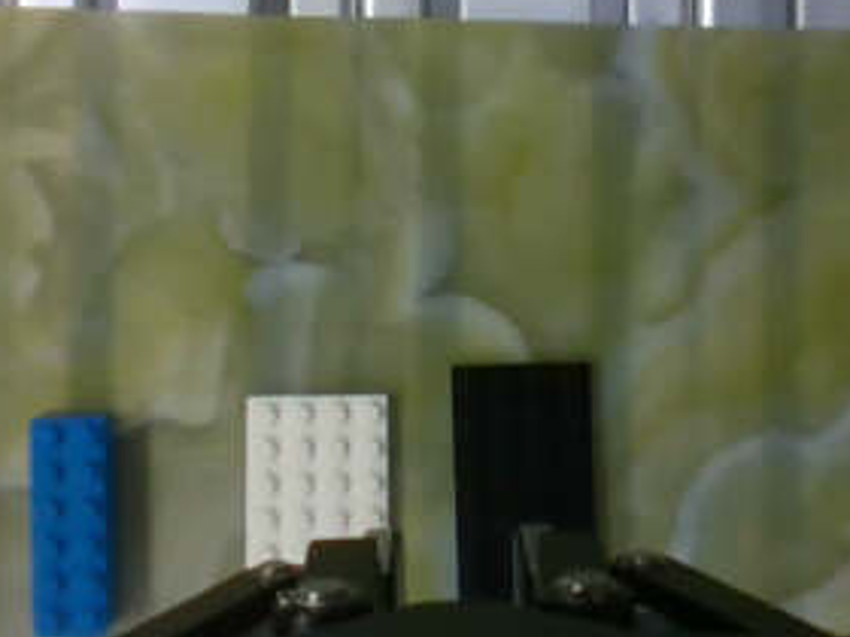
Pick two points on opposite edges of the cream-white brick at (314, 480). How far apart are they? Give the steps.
Actual size ≈ 3.2 cm
Opposite edges: (247, 480), (390, 480)
Apparent size = 390 - 247 = 143 px
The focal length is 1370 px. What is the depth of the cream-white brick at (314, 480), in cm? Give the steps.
Distance = focal length × actual size / apparent size = 1370 × 3.2 / 143 = 30.7 cm
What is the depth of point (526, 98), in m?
0.32
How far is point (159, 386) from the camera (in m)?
0.31
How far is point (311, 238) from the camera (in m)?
0.32
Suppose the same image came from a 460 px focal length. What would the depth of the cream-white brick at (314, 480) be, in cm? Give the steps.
Distance = focal length × actual size / apparent size = 460 × 3.2 / 143 = 10.3 cm
